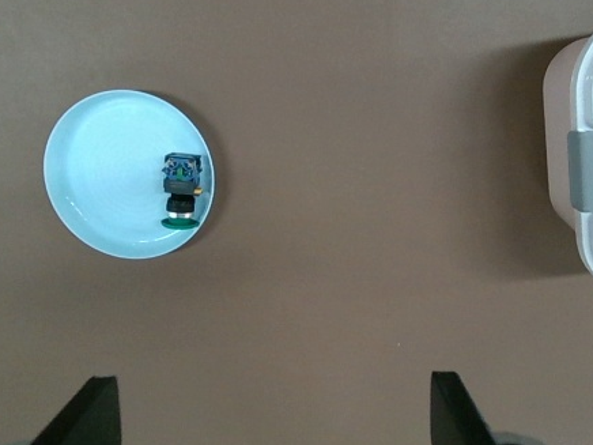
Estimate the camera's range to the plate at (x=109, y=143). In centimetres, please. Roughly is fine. Estimated at 57 centimetres.
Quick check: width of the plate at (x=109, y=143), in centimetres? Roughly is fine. Approximately 18 centimetres.
